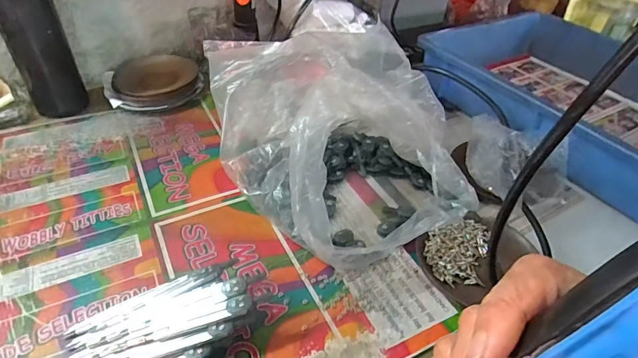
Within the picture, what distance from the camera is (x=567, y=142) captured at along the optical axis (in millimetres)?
469

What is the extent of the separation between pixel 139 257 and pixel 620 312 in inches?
14.31

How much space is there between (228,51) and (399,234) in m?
0.316

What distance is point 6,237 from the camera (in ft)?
1.272

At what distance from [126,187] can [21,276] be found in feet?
0.416

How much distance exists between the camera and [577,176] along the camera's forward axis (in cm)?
48.3

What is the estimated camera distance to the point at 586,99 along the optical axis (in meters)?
0.175

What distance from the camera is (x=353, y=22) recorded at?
674 millimetres

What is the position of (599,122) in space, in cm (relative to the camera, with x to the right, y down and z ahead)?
(42.3, -8.6, 61.8)

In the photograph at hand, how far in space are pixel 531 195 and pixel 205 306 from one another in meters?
0.356

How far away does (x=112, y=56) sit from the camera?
609 mm

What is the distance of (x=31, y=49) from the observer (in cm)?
49.5

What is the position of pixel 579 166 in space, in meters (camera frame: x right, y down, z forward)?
(0.301, -0.014, 0.473)

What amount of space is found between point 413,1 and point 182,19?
42.3 centimetres

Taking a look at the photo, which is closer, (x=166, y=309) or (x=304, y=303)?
(x=166, y=309)

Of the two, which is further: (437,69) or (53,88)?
(437,69)

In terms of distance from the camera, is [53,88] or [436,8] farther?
[436,8]

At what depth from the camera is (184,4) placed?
2.031ft

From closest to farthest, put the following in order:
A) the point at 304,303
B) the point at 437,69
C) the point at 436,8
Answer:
the point at 304,303
the point at 437,69
the point at 436,8

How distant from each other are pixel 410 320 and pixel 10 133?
0.519 metres

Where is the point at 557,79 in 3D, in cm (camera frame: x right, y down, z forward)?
(40.8, -17.0, 70.0)

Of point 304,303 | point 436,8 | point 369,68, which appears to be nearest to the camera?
point 304,303

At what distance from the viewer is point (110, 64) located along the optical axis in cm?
61.2
